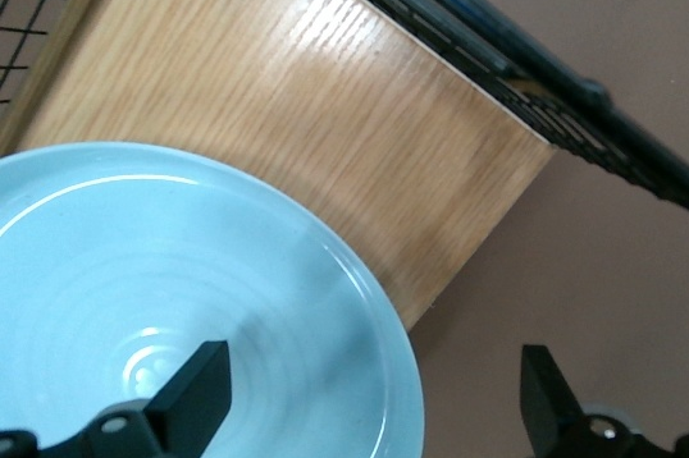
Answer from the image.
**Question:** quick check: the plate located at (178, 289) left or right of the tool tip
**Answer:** left

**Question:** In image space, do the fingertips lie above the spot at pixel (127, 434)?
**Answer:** yes

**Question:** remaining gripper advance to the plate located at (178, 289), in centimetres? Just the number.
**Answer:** 0.5

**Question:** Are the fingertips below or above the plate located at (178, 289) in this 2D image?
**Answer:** below

